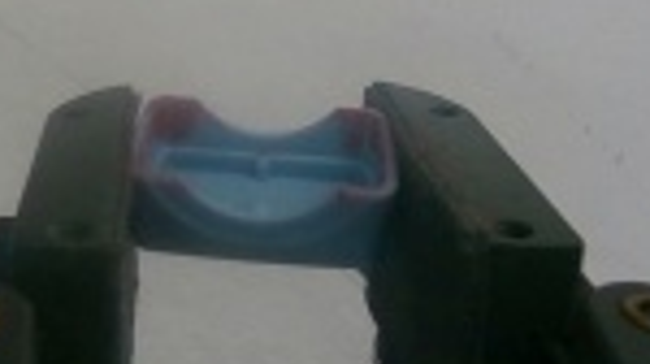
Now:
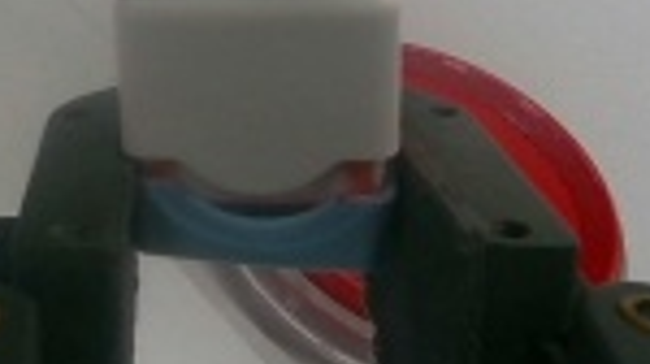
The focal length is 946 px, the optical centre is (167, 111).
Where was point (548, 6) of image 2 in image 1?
out of view
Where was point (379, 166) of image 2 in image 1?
on the gripper
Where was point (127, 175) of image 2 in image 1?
on the gripper
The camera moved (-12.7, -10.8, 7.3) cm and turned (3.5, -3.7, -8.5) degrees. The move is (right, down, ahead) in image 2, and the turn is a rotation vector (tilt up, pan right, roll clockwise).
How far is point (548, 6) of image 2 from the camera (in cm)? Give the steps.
Same point in image 1: out of view, so can't triangulate
Depth by eye ≈ 25.8 cm
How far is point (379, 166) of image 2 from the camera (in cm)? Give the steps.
Same point in image 1: it moves with the camera, so can't triangulate
Depth by eye ≈ 8.5 cm
